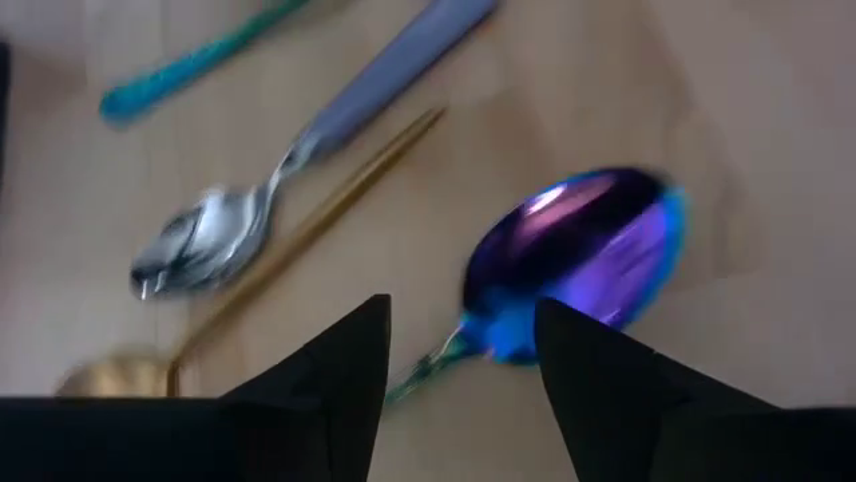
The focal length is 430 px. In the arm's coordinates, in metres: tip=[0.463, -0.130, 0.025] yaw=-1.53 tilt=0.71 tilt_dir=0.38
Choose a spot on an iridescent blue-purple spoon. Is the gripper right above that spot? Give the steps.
Iridescent blue-purple spoon: at (577, 255)
Where the gripper would land: (472, 322)
Error right in the picture: about 0.027 m
Error up in the picture: about 0.013 m
Picture right, in the arm's axes = (cos(yaw), sin(yaw)) = (cos(-1.53), sin(-1.53)) = (0.041, -0.999)
Picture up, in the arm's axes = (-sin(yaw), cos(yaw)) = (0.999, 0.041)
Move = error right * picture right + error up * picture up = 0.027 * (0.041, -0.999) + 0.013 * (0.999, 0.041) = (0.014, -0.026) m
New position = tip + move = (0.463, -0.130) + (0.014, -0.026) = (0.477, -0.156) m
Distance to move = sqrt(0.014^2 + (-0.026)^2) = 0.030 m
Lined up (within 0.02 m)? 0.030 >= 0.02, so no
